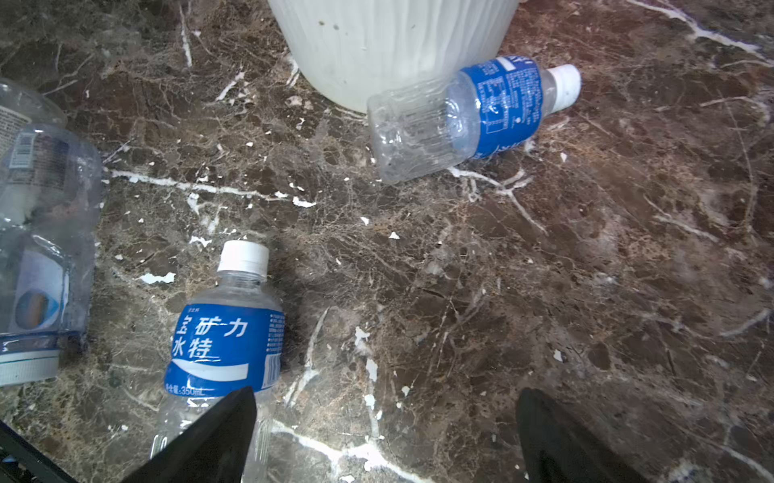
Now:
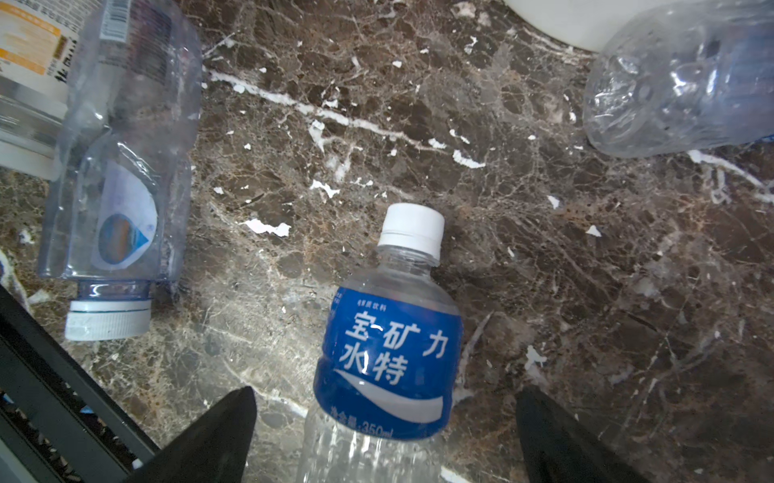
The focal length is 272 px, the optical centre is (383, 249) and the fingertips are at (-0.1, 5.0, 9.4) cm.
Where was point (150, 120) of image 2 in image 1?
[64, 213]
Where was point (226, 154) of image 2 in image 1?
[124, 229]
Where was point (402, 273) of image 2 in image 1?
[235, 288]
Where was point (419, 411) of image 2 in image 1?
[225, 373]
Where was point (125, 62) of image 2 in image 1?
[28, 180]
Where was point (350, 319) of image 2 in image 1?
[181, 323]
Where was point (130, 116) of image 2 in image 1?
[46, 213]
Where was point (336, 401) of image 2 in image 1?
[168, 379]
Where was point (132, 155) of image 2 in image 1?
[46, 242]
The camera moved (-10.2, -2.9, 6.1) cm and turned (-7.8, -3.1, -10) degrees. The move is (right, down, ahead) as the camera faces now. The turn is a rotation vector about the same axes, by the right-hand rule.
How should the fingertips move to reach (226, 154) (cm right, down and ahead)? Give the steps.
Same point in image 1: (124, 229)
Lens distortion: small
With the camera's turn undone = (124, 229) rotated by (7.8, 3.1, 10) degrees = (154, 150)
Shift in x = 154 - 226 = -72 px
Pixels from centre = 154 - 383 = -229 px
Depth = (focal length * move right - pixels from centre * move ahead) / shift = (272 * (-10.2) - (-229) * 6.1) / (-72) = (-2774.4 - (-1396.9)) / (-72) = -1377.5 / (-72) = 19.1 cm
Right of the camera ~ -11.1 cm
Down from the camera ~ -6.2 cm
From the fingertips = (right, down, depth) - fingertips = (-11.1, -6.2, 19.1) - (-0.1, 5.0, 9.4) = (-11.0, -11.2, 9.7) cm
Between the fingers? no
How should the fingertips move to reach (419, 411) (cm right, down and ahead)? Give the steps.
Same point in image 1: (225, 373)
Lens distortion: small
With the camera's turn undone = (225, 373) rotated by (7.8, 3.1, 10) degrees = (236, 302)
Shift in x = 236 - 419 = -183 px
Pixels from centre = 236 - 383 = -147 px
Depth = (focal length * move right - pixels from centre * move ahead) / shift = (272 * (-10.2) - (-147) * 6.1) / (-183) = (-2774.4 - (-896.7)) / (-183) = -1877.7 / (-183) = 10.3 cm
Right of the camera ~ 1.3 cm
Down from the camera ~ 5.8 cm
From the fingertips = (right, down, depth) - fingertips = (1.3, 5.8, 10.3) - (-0.1, 5.0, 9.4) = (1.4, 0.8, 0.9) cm
Between the fingers? yes
